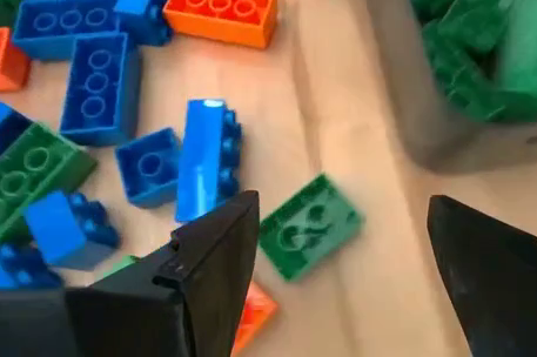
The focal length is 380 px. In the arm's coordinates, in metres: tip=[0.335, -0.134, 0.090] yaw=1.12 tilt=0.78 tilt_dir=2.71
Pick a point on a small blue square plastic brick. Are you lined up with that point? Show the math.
Small blue square plastic brick: pixel (2, 267)
Spot straight below the gripper: (336, 264)
Error right in the picture ≈ -0.154 m
Error up in the picture ≈ -0.006 m
Picture right, in the arm's axes = (cos(yaw), sin(yaw)) = (cos(1.12), sin(1.12)) = (0.436, 0.900)
Picture up, in the arm's axes = (-sin(yaw), cos(yaw)) = (-0.900, 0.436)
Move = error right × picture right + error up × picture up = -0.154 × (0.436, 0.900) + (-0.006) × (-0.900, 0.436) = (-0.062, -0.141) m
Target = tip + move = (0.335, -0.134) + (-0.062, -0.141) = (0.273, -0.275) m
Distance to move = √((-0.062)² + (-0.141)²) = 0.154 m
Lined up (within 0.02 m)? 0.154 ≥ 0.02, so no
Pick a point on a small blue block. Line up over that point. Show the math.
Small blue block: pixel (147, 156)
Spot straight below the gripper: (336, 264)
Error right in the picture ≈ -0.099 m
Error up in the picture ≈ 0.051 m
Picture right, in the arm's axes = (cos(yaw), sin(yaw)) = (cos(1.12), sin(1.12)) = (0.436, 0.900)
Picture up, in the arm's axes = (-sin(yaw), cos(yaw)) = (-0.900, 0.436)
Move = error right × picture right + error up × picture up = -0.099 × (0.436, 0.900) + 0.051 × (-0.900, 0.436) = (-0.089, -0.067) m
Target = tip + move = (0.335, -0.134) + (-0.089, -0.067) = (0.246, -0.201) m
Distance to move = √((-0.089)² + (-0.067)²) = 0.111 m
Lined up before the move (within 0.02 m)? 0.111 ≥ 0.02, so no
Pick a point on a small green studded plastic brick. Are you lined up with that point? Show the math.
Small green studded plastic brick: pixel (314, 223)
Spot straight below the gripper: (336, 264)
Error right in the picture ≈ -0.011 m
Error up in the picture ≈ 0.017 m
Picture right, in the arm's axes = (cos(yaw), sin(yaw)) = (cos(1.12), sin(1.12)) = (0.436, 0.900)
Picture up, in the arm's axes = (-sin(yaw), cos(yaw)) = (-0.900, 0.436)
Move = error right × picture right + error up × picture up = -0.011 × (0.436, 0.900) + 0.017 × (-0.900, 0.436) = (-0.020, -0.002) m
Target = tip + move = (0.335, -0.134) + (-0.020, -0.002) = (0.315, -0.136) m
Distance to move = √((-0.020)² + (-0.002)²) = 0.02010 m
Lined up (within 0.02 m)? 0.02010 ≥ 0.02, so no
